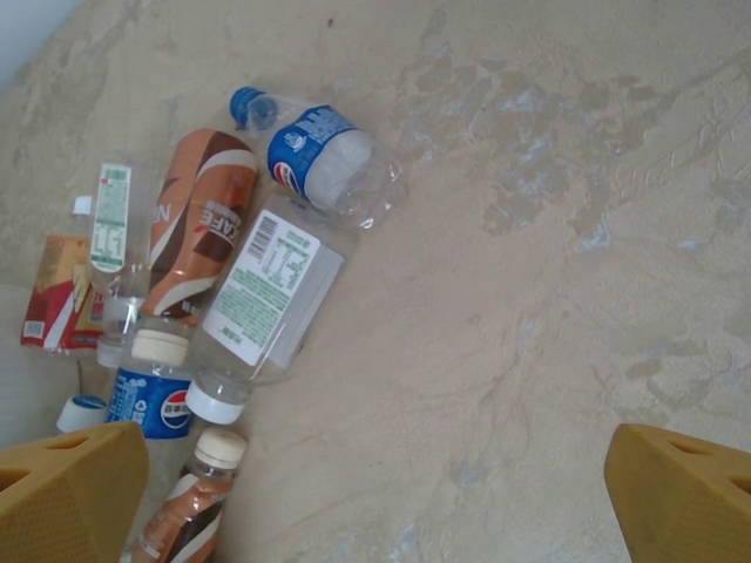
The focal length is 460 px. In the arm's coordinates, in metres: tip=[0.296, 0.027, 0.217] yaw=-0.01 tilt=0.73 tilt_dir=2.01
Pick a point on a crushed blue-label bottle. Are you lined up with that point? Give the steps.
Crushed blue-label bottle: pixel (317, 151)
Spot straight below the gripper: (499, 389)
Error right in the picture: about -0.099 m
Error up in the picture: about 0.148 m
Picture right, in the arm's axes = (cos(yaw), sin(yaw)) = (cos(-0.01), sin(-0.01)) = (1.000, -0.010)
Picture up, in the arm's axes = (-sin(yaw), cos(yaw)) = (0.010, 1.000)
Move = error right * picture right + error up * picture up = -0.099 * (1.000, -0.010) + 0.148 * (0.010, 1.000) = (-0.098, 0.149) m
Target = tip + move = (0.296, 0.027) + (-0.098, 0.149) = (0.198, 0.176) m
Length of the move = sqrt((-0.098)^2 + 0.149^2) = 0.178 m
Lined up (within 0.02 m)? 0.178 >= 0.02, so no
